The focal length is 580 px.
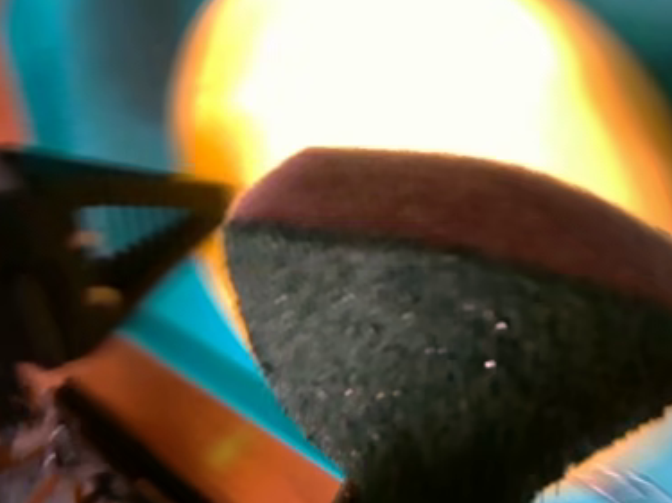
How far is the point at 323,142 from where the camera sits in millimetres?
206

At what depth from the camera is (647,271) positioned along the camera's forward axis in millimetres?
63

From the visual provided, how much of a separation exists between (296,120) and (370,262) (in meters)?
0.15

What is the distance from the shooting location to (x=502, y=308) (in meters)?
0.06

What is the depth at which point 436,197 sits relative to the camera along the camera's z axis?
0.07 metres

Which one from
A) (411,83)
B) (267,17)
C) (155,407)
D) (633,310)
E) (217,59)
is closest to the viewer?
(633,310)

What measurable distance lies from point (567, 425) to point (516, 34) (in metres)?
0.12

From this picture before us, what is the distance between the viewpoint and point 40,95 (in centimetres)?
33.0

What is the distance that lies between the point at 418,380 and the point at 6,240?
0.442ft

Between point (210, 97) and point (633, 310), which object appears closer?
point (633, 310)

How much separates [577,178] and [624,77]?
29mm

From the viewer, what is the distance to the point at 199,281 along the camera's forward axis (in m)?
0.29

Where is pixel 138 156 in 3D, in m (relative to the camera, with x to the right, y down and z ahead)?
(-0.092, -0.045, 0.293)

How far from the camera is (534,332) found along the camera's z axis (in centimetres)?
6.3

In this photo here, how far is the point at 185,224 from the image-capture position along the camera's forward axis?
0.742ft

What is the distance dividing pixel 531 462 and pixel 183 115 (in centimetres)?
22.0

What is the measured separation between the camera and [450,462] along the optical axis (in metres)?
0.07

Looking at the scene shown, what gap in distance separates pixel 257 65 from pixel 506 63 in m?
0.10

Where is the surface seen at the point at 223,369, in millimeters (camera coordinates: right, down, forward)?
(-56, 60, 308)

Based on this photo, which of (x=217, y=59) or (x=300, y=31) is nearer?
(x=300, y=31)

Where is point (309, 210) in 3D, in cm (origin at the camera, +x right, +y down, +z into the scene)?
(-0.3, -0.5, 7.4)

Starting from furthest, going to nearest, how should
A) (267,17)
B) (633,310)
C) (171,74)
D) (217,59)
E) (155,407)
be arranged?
(155,407) → (171,74) → (217,59) → (267,17) → (633,310)

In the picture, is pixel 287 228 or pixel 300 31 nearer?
pixel 287 228
